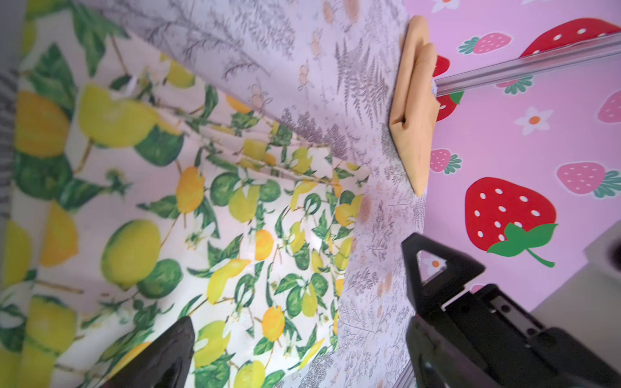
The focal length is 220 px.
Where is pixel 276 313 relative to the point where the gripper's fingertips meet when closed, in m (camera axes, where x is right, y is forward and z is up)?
(-0.020, 0.068, -0.029)

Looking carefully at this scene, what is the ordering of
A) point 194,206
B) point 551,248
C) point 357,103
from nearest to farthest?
1. point 194,206
2. point 357,103
3. point 551,248

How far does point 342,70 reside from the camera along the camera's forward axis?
242mm

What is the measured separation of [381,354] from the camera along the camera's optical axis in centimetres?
40.5

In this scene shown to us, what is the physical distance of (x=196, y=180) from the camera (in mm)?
109

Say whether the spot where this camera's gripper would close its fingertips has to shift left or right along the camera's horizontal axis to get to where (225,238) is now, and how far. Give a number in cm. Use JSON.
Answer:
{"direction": "left", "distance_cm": 4.5}

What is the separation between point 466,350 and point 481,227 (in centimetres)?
52.1

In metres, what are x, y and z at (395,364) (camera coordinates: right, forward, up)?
(0.200, 0.470, -0.333)

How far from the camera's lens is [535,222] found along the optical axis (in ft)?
1.606

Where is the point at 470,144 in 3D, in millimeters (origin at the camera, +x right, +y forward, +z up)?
(442, 572, 138)

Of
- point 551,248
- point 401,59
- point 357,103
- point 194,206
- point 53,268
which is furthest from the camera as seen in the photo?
point 551,248

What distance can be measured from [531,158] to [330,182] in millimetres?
584

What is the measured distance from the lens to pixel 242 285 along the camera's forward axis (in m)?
0.139

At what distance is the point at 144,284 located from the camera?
0.311ft

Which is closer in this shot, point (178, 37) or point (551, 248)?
point (178, 37)

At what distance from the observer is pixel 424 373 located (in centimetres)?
8.2

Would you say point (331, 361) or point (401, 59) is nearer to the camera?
point (331, 361)

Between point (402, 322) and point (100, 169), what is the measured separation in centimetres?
57.9

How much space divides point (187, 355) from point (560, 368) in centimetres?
20.6

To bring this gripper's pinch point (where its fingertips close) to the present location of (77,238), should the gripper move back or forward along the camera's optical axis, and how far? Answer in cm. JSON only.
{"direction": "back", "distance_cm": 1.9}

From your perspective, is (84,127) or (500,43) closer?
(84,127)

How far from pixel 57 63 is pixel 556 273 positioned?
766mm

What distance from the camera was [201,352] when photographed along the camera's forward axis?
4.86 inches

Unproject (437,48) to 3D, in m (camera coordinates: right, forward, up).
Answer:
(0.310, 0.501, 0.331)

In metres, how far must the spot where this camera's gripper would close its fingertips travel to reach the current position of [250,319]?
0.066

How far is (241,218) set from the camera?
133mm

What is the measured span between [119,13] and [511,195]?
0.719 meters
